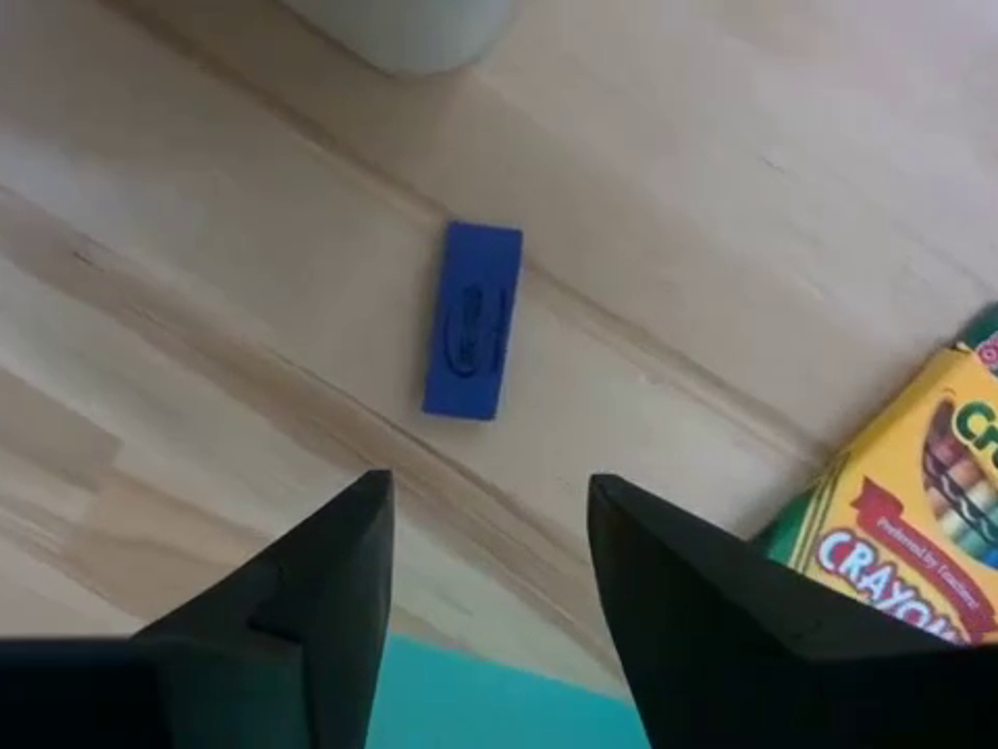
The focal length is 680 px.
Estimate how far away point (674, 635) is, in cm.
7.6
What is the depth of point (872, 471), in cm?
17.4
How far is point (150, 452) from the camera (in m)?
0.185
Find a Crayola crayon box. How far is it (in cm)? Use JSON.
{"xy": [955, 500], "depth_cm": 17.4}
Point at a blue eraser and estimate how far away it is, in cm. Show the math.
Location: (473, 321)
Edges: (458, 416), (485, 225)
Size in the image = sqrt((485 - 458)^2 + (416 - 225)^2) = 193 px
Physical size ≈ 5.0 cm
Distance from the camera = focal length * physical size / size in the image = 680 * 5.0 / 193 = 17.6 cm
